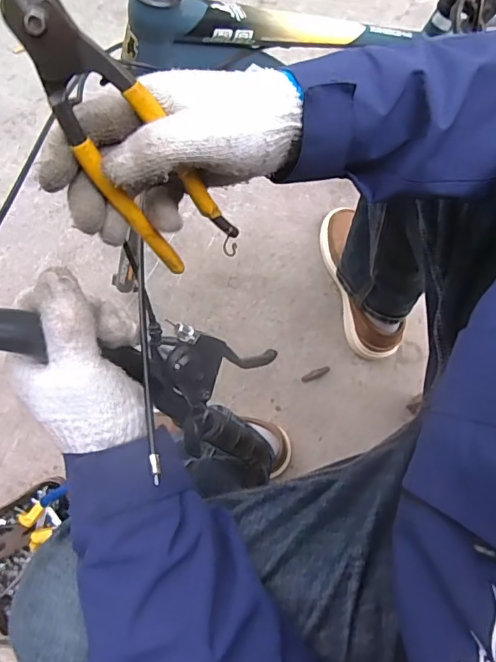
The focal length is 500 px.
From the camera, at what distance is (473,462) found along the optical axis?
0.843ft

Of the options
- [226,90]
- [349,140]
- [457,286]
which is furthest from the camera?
[457,286]

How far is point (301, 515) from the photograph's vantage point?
0.429 m

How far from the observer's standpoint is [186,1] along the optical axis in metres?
0.451

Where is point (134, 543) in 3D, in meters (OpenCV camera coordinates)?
(-0.068, 0.121, 0.306)

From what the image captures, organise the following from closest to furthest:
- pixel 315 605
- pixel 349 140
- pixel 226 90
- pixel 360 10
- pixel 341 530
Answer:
1. pixel 226 90
2. pixel 349 140
3. pixel 315 605
4. pixel 341 530
5. pixel 360 10

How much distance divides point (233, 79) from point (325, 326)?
0.657 m

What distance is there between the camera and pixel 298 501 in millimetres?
436

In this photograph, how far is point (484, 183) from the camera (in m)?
0.353

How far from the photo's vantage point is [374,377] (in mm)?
894

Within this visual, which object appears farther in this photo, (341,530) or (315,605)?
(341,530)

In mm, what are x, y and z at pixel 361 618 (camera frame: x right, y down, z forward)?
(76, 198, 399)

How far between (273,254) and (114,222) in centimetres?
65.1

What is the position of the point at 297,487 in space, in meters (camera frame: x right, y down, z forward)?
(0.038, 0.126, 0.448)

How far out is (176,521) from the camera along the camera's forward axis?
318 mm

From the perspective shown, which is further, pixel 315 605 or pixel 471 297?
pixel 471 297

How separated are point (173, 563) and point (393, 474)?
21.8 cm

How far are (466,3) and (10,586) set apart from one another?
1026 mm

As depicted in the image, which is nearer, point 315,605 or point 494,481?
point 494,481

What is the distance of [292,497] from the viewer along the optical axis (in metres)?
0.437

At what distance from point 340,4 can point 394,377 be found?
2.890ft

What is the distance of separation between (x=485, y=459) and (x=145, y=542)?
189mm

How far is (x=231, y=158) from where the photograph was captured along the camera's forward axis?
0.271 m
